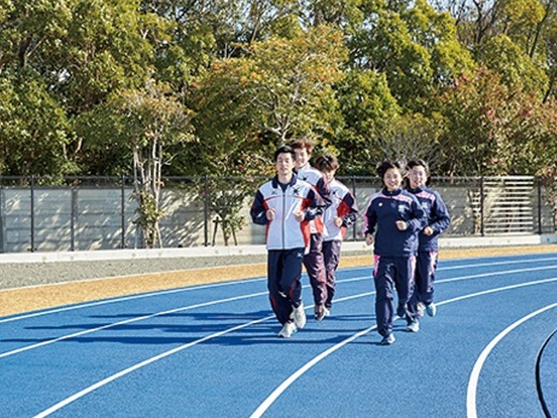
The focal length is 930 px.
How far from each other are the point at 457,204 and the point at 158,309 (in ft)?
69.0

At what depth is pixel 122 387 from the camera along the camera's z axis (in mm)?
7191

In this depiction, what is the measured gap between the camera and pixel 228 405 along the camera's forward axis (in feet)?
21.5

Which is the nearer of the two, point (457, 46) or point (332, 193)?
point (332, 193)

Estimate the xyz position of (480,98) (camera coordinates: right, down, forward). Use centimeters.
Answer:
(702, -382, 3231)

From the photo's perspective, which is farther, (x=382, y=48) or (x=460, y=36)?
(x=460, y=36)

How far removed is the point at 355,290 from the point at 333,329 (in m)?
4.26

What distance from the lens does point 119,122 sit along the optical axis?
2470cm

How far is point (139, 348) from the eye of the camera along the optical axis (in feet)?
29.6

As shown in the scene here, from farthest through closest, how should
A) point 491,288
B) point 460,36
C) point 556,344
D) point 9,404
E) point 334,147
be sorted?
point 460,36 > point 334,147 > point 491,288 > point 556,344 > point 9,404

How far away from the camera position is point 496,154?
32.5 metres

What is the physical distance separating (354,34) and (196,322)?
25745 mm

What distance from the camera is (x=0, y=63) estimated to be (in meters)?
26.7

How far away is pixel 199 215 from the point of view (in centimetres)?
2809

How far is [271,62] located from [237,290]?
39.5ft

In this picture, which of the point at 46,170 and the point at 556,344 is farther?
the point at 46,170

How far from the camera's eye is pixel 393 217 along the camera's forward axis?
927cm

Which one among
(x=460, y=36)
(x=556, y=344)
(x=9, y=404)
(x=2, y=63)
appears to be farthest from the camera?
(x=460, y=36)

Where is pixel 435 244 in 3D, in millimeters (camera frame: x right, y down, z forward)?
(1815, 404, 10750)

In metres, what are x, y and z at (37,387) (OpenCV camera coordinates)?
(-1.87, 1.39, 7.23)

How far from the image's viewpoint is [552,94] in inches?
1665

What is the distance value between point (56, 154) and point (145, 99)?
5.12 m

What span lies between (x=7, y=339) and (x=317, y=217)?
3.49 m
